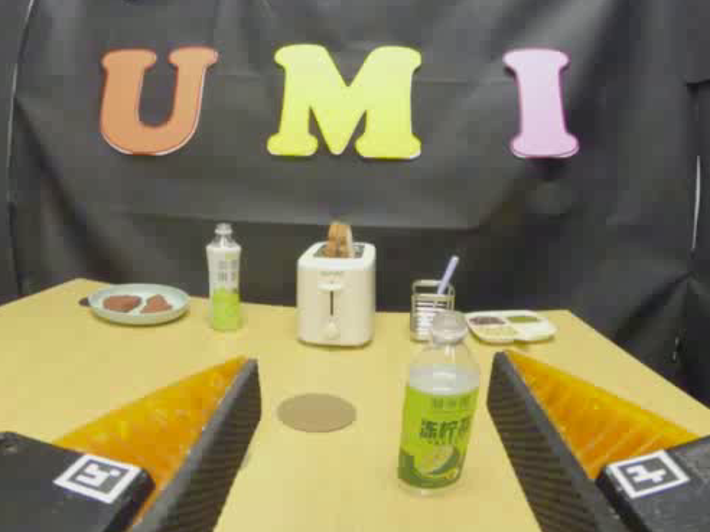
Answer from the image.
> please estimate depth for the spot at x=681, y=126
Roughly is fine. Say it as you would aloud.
eight hundred seventy-seven millimetres
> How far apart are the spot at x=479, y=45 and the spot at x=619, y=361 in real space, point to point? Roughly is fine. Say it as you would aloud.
eight hundred twenty millimetres
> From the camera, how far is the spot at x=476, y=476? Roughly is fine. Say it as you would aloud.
three hundred ninety-nine millimetres
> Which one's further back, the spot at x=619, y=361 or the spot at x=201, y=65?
the spot at x=201, y=65
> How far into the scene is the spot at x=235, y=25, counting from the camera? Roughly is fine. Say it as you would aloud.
nine hundred nineteen millimetres
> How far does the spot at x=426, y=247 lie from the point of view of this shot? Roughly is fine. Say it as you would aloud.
nine hundred eighty-eight millimetres
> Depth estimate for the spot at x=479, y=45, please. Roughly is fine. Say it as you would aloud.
nine hundred eighteen millimetres
